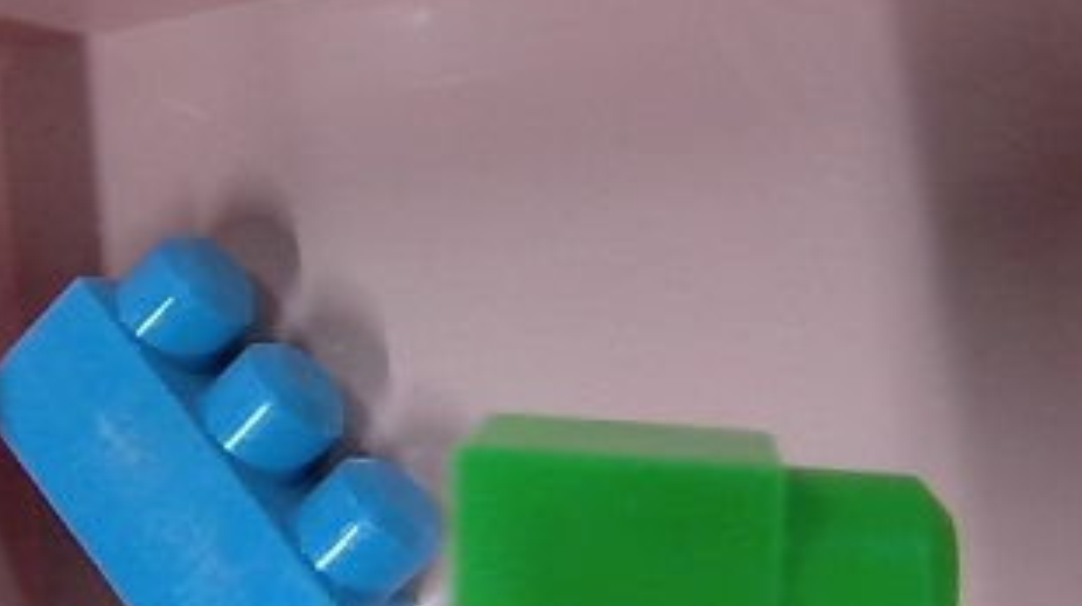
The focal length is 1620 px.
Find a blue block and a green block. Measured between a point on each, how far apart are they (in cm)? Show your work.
Blue block: at (169, 446), depth ≈ 33.0 cm
Green block: at (653, 576), depth ≈ 15.9 cm
Gap in the image plane ≈ 8.1 cm
Depth gap = 33.0 − 15.9 = 17.1 cm
Total distance = √(gap in the image plane² + depth gap²) = √(8.1² + 17.1²) = 18.9 cm
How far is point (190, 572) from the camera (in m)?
0.33
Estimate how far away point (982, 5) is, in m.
0.31
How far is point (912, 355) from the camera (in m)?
0.31
